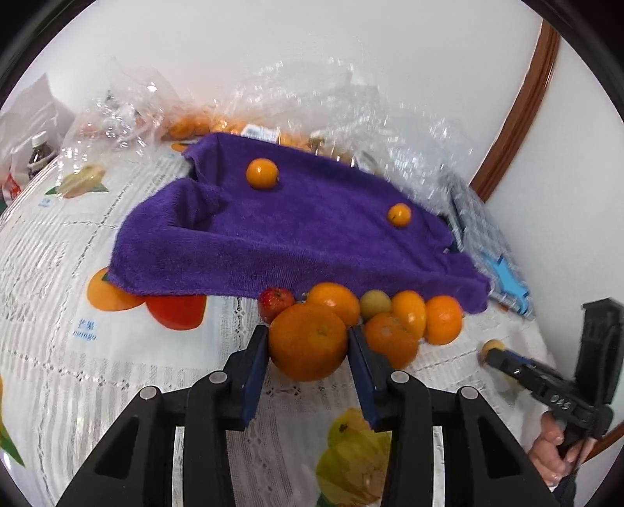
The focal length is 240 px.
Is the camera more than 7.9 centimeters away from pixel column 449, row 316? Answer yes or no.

yes

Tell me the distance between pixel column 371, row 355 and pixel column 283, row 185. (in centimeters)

23.0 centimeters

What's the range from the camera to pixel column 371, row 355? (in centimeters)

9.2 centimeters

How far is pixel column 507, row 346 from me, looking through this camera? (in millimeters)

234 millimeters

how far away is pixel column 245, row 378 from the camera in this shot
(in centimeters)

7.7 centimeters

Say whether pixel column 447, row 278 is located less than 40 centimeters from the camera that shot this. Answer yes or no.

yes

